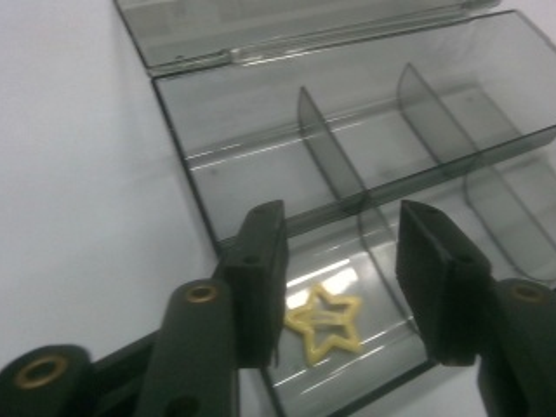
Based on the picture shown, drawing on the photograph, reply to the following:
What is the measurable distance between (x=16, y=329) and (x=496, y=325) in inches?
5.91

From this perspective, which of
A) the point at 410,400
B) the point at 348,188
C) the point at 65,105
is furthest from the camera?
the point at 65,105

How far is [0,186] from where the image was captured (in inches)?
6.42

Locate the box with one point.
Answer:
(496, 146)

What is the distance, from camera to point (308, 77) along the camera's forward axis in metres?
0.164

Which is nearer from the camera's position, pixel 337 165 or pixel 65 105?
pixel 337 165

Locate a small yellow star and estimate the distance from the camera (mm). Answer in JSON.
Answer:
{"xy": [325, 320], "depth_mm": 141}

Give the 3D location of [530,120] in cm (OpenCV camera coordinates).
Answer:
(13.6, -4.7, 19.2)

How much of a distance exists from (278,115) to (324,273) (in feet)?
0.249

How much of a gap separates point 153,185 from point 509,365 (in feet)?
0.486

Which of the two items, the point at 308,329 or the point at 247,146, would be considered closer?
the point at 308,329

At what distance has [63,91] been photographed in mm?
190

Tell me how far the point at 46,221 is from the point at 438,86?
0.203m

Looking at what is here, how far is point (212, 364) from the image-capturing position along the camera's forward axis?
0.176 feet

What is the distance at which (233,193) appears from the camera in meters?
0.166

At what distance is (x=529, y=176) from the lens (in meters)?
0.183

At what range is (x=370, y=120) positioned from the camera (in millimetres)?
192

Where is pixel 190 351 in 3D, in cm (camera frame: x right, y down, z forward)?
(-1.3, 2.1, 5.6)

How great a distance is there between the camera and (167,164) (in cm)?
17.3
